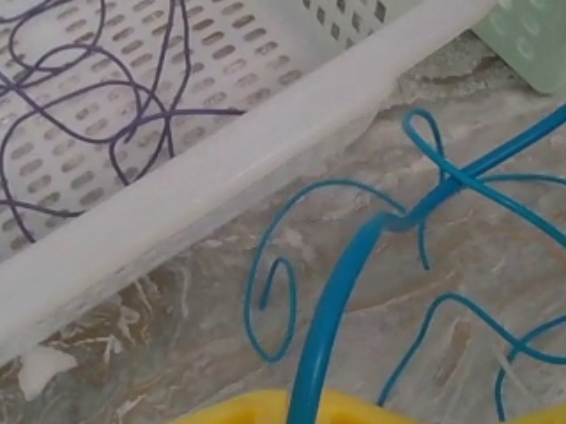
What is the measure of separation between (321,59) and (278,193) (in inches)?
2.41

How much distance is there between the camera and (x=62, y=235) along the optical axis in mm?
160

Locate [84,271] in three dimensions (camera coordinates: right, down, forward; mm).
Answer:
(-44, 13, 156)

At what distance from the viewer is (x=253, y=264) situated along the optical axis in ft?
0.866

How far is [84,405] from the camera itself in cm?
25.0

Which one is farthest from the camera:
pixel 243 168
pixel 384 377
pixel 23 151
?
pixel 23 151

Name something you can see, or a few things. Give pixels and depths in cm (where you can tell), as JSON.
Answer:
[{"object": "white basket", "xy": [236, 159], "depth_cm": 16.2}, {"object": "blue cable", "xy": [483, 168]}, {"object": "dark purple cable", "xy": [41, 45]}]

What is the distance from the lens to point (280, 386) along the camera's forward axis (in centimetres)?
24.4

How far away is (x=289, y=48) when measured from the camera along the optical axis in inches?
11.59

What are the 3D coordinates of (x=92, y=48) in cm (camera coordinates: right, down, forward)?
(-8.4, -7.2, 30.2)

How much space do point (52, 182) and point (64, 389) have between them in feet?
0.271

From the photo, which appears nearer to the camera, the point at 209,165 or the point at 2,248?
the point at 209,165

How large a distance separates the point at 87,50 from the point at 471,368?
208 millimetres

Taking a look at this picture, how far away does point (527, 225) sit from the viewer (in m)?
0.256

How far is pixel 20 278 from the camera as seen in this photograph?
15.7 centimetres

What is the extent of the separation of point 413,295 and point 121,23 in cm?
17.8

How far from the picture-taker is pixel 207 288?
0.860 ft

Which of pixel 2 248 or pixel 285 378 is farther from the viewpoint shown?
pixel 2 248
